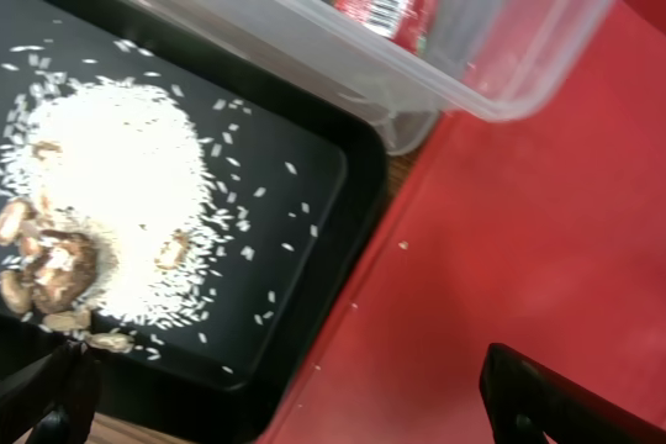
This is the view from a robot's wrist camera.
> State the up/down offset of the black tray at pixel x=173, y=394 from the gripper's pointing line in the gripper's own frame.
down 0.119 m
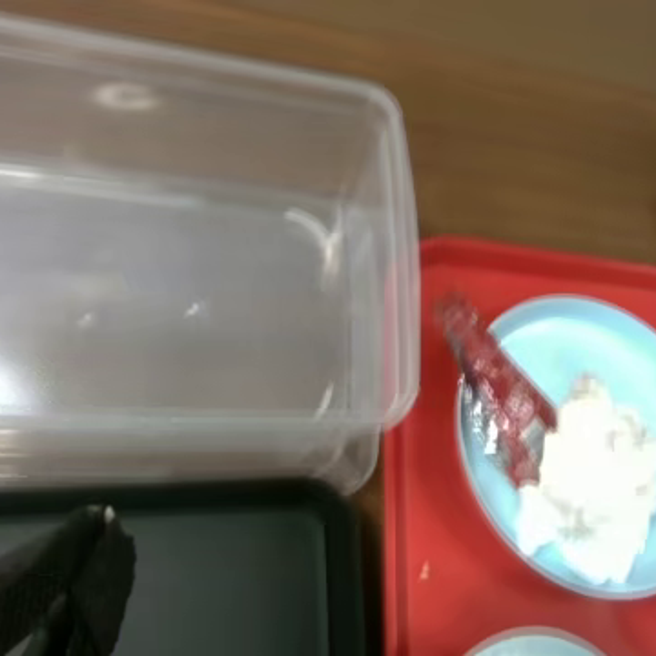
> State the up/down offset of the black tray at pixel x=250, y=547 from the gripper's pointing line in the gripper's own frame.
down 0.160 m
